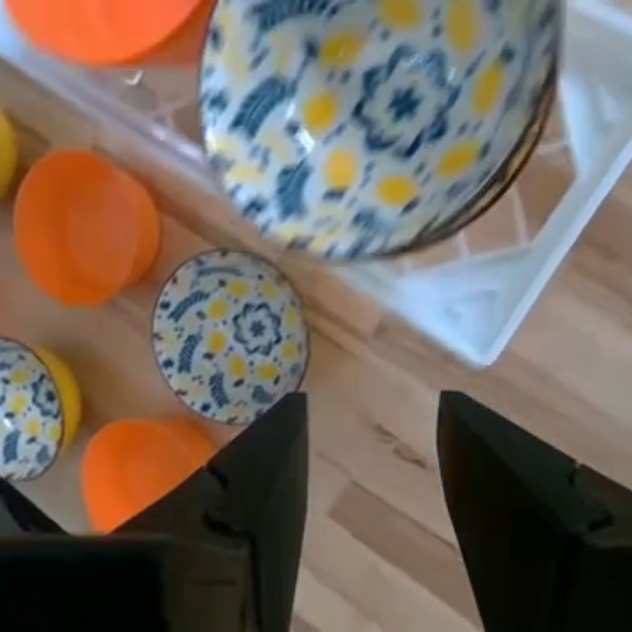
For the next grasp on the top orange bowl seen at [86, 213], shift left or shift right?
Left.
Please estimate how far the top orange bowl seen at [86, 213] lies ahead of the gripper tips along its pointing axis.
0.377 m.
